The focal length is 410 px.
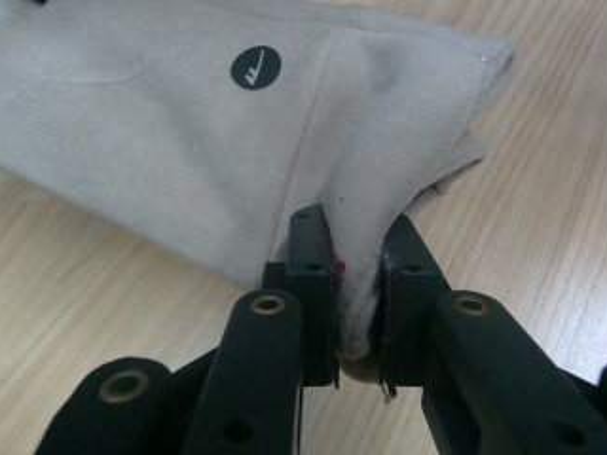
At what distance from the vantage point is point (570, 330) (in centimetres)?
15.1

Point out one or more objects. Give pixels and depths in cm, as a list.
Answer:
- beige glove [188, 122]: 11.0 cm

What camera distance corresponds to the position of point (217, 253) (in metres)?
0.10

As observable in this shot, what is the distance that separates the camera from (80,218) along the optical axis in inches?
8.87

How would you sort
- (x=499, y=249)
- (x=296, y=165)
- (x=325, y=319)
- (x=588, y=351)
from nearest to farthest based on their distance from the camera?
(x=325, y=319) < (x=296, y=165) < (x=588, y=351) < (x=499, y=249)

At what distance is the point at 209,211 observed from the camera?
0.11 m

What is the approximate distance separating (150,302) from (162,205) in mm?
102

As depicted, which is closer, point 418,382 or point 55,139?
point 418,382

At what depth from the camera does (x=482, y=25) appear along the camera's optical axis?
0.22 metres

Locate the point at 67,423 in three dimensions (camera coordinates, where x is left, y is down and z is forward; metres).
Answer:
(0.028, 0.024, 0.049)

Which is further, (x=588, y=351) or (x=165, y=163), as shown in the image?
(x=588, y=351)

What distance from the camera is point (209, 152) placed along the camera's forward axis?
0.11 meters

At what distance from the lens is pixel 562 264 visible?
161 mm

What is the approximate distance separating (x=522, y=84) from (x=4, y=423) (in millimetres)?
289

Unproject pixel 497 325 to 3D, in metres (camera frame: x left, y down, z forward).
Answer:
(-0.031, 0.016, 0.065)

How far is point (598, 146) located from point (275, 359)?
18.7 centimetres

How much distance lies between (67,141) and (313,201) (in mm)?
67

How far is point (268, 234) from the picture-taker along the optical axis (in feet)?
0.34
